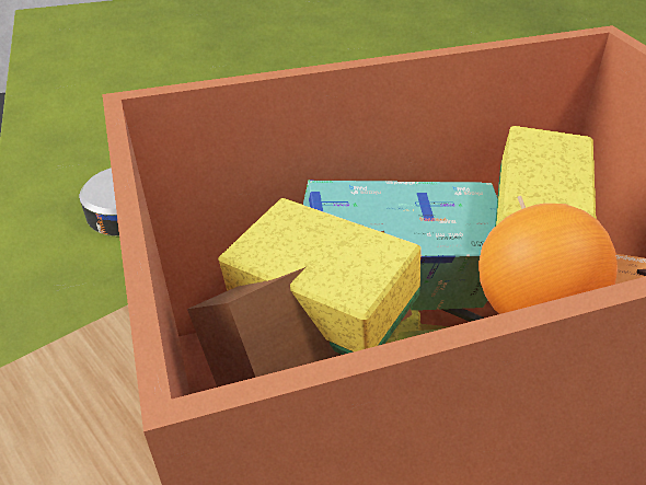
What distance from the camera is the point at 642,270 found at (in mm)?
375

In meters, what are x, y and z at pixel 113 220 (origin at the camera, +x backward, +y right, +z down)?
(-0.641, -0.203, -0.021)

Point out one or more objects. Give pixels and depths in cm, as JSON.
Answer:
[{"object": "sponge", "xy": [336, 275], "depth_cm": 32.7}]

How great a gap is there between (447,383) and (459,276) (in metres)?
0.178

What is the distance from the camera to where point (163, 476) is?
24.3cm

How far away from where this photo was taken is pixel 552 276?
325mm

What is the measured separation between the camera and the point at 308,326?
1.079 feet

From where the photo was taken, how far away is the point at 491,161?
53.3cm

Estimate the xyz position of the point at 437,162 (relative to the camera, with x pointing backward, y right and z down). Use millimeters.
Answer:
(-516, 92, -64)

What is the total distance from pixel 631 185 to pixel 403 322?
8.46 inches

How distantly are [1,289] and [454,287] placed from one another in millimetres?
414

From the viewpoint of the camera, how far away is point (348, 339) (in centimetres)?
32.3

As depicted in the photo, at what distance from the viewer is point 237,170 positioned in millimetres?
466

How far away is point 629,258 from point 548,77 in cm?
16.2

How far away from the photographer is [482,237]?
42.5 centimetres
